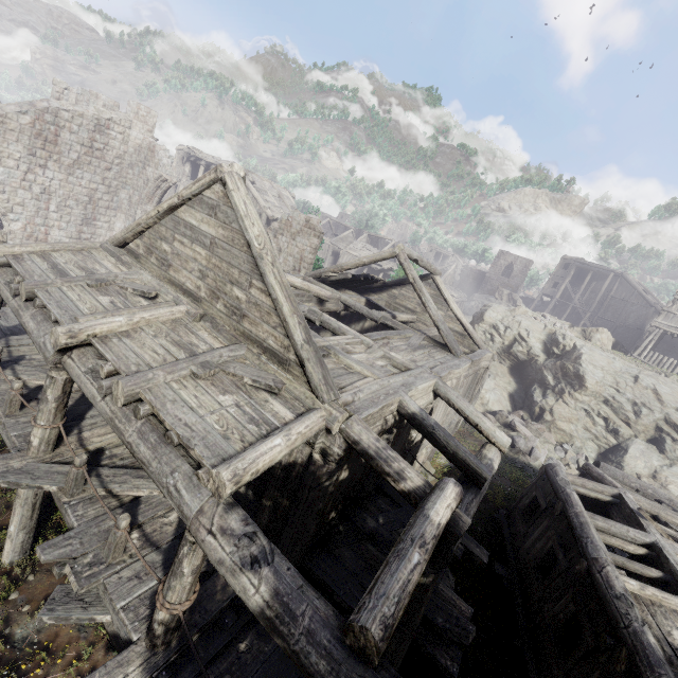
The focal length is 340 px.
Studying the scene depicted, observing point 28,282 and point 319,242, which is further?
point 319,242

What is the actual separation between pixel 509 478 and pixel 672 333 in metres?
19.8

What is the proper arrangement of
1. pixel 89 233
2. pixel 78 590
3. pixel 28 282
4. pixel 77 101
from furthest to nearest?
pixel 77 101 > pixel 89 233 > pixel 28 282 > pixel 78 590

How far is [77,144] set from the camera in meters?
20.1

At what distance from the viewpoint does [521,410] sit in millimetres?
22172

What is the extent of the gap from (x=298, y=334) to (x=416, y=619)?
16.0 ft

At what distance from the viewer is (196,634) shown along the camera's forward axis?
489cm

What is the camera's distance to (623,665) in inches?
235

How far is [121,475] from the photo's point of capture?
661cm

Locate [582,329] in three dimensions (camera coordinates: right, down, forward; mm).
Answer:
(19667, -728, 27422)

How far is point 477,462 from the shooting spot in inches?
272

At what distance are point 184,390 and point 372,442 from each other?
3.21 meters

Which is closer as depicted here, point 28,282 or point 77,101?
point 28,282

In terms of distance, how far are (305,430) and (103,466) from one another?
459cm

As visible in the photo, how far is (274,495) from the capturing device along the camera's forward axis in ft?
21.0

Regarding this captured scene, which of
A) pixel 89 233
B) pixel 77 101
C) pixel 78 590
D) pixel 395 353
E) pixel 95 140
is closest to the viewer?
pixel 78 590

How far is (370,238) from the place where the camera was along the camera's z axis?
6178 centimetres

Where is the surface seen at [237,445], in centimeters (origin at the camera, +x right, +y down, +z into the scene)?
(-146, 154, 490)

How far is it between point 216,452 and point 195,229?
17.7 ft

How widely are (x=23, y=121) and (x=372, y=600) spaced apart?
26465mm

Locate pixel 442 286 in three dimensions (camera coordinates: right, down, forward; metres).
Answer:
(5.66, -2.87, 18.58)

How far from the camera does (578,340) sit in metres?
23.3

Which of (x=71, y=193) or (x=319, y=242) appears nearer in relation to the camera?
(x=319, y=242)
